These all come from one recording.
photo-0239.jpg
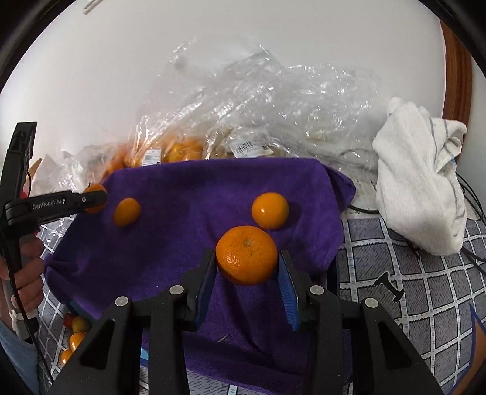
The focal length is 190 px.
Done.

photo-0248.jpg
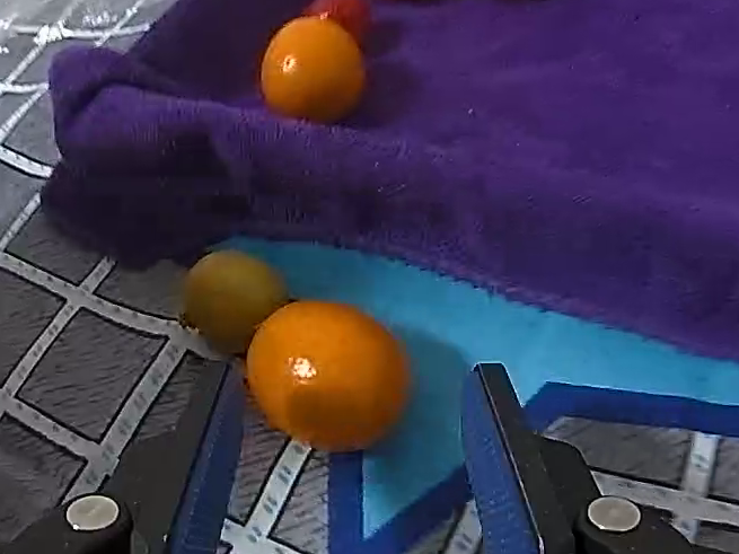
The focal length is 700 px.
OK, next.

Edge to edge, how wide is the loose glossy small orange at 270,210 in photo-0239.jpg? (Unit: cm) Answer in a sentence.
My estimate is 3.4 cm.
